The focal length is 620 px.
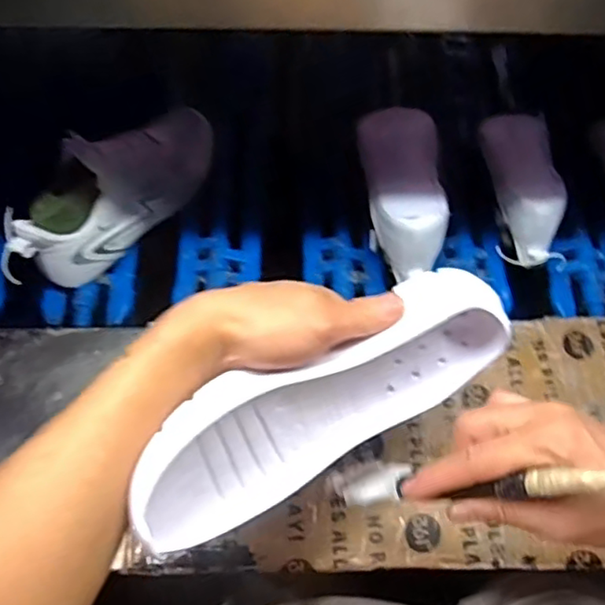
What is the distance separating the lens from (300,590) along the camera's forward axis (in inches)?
26.45

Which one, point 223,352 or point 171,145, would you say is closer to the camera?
point 223,352

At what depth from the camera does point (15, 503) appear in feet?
1.000

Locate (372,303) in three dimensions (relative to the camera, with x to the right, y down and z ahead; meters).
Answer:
(0.045, 0.002, 0.391)

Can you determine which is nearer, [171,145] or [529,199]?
[529,199]

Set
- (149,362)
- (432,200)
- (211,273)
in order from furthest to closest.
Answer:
(211,273), (432,200), (149,362)

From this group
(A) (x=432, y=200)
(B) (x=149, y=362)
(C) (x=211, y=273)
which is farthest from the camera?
(C) (x=211, y=273)

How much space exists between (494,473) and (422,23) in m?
0.415

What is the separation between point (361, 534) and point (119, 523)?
26.9 cm

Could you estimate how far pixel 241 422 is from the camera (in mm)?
381

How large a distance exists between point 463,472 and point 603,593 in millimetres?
408

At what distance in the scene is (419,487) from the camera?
1.133 ft

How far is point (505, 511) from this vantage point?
0.333 meters

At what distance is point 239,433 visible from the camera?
38.3cm

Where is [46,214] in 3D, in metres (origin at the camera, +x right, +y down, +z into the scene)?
(-0.246, -0.081, 0.643)

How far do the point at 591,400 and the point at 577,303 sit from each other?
138mm

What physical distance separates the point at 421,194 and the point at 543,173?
14.7 cm

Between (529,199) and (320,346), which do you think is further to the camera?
(529,199)

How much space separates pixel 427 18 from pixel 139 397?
1.392ft

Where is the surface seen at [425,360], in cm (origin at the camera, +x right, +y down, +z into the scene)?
(9.0, 4.4, 44.5)

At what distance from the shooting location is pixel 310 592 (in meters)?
0.671

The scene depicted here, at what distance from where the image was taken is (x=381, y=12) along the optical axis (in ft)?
1.906

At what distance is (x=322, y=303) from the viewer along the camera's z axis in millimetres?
376
